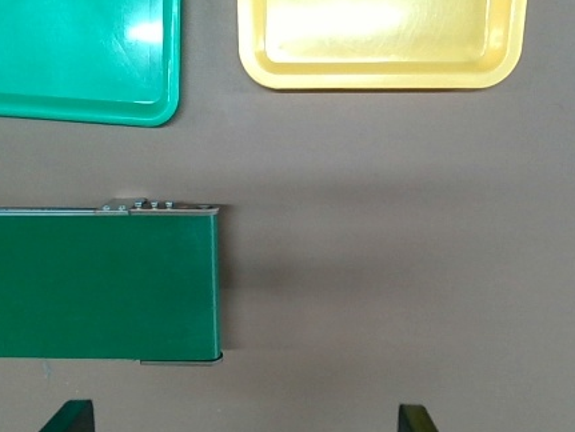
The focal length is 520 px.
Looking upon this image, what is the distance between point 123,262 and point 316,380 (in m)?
0.26

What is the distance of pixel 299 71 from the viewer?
19.68 inches

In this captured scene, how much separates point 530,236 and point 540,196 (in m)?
0.04

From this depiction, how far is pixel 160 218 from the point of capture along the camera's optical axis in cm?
48.3

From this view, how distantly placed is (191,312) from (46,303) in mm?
143

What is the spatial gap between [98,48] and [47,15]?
0.06 metres

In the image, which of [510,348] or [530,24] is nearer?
[530,24]

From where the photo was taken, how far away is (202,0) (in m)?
0.50

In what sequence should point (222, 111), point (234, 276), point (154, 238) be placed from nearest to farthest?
point (154, 238), point (222, 111), point (234, 276)

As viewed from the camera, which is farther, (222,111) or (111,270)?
(222,111)

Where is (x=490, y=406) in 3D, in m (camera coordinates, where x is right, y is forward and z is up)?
(0.239, 0.601, -0.224)

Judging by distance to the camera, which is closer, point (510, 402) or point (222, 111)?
point (222, 111)

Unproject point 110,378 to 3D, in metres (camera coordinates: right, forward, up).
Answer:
(-0.208, 0.596, -0.190)

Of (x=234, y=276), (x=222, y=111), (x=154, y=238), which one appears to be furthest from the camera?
(x=234, y=276)

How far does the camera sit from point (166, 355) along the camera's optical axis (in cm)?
51.3

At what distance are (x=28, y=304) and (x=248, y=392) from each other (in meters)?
0.26

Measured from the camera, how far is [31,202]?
549 millimetres

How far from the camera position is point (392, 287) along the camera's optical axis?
1.861 ft

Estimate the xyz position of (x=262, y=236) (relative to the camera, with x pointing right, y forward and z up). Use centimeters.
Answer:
(-2.7, 55.6, -2.3)

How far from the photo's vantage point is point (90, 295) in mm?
500

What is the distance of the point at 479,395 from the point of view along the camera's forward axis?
59.8 cm

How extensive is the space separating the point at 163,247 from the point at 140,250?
0.87 inches

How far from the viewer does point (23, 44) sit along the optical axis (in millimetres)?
513
